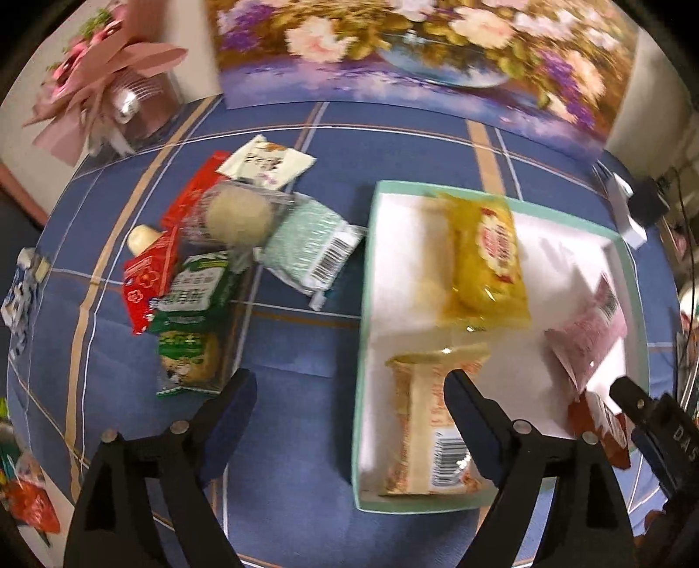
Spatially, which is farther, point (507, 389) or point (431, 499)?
point (507, 389)

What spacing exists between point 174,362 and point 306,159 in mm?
217

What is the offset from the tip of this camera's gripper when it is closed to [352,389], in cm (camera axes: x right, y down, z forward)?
(0.3, 2.5, 4.2)

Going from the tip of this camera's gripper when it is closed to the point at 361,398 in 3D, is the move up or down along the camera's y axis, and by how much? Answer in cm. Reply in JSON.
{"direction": "down", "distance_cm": 2.2}

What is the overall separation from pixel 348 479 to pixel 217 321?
5.36 inches

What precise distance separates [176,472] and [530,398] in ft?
0.711

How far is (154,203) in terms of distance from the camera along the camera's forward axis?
24.5 centimetres

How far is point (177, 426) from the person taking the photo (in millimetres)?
64

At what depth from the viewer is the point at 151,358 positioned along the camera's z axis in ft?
0.600

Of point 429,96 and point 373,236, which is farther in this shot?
point 429,96

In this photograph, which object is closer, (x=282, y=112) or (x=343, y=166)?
(x=343, y=166)

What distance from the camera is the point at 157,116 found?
0.913 feet

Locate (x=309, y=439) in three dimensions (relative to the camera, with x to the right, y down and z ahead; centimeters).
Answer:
(-2.6, 9.4, 16.2)

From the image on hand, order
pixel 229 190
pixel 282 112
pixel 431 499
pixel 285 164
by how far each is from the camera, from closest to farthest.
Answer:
pixel 431 499
pixel 229 190
pixel 285 164
pixel 282 112

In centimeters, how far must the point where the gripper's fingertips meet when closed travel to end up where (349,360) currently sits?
4.9

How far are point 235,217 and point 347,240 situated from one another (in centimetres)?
8.8

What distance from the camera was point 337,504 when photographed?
144 millimetres

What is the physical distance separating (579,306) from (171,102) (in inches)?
25.13

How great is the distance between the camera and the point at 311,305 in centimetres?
18.9

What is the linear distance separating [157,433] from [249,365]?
0.362ft

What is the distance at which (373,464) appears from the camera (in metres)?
0.153

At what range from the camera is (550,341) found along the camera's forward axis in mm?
162

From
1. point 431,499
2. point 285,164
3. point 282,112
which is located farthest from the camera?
point 282,112

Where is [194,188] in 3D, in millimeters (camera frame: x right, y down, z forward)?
(-164, -119, 233)

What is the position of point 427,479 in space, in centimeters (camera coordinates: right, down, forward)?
(4.2, 9.6, 11.6)

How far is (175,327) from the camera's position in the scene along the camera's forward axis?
0.151m

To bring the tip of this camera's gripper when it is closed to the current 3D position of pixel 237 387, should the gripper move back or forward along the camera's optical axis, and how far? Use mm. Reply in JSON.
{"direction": "back", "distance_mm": 43}
